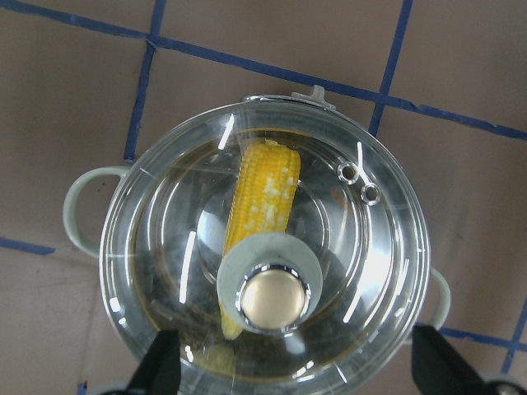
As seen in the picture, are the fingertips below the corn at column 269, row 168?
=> Yes.
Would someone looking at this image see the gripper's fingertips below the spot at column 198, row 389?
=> No.
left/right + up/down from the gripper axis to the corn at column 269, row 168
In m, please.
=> Shift 0.009 m left and 0.064 m up.
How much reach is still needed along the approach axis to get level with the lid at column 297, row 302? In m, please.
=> I'd say 0.062 m.
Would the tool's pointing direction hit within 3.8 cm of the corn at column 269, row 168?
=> No
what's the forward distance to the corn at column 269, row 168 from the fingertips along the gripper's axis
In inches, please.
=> The corn at column 269, row 168: 6.2 in.
